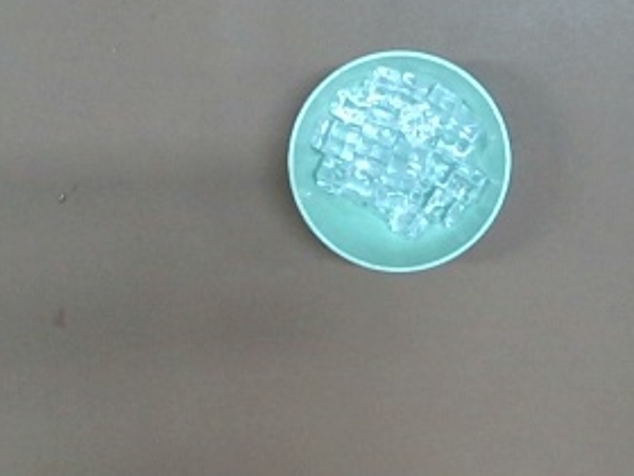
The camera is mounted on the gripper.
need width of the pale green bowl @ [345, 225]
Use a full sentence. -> From the image, the width of the pale green bowl @ [345, 225] is estimated at 137 millimetres.
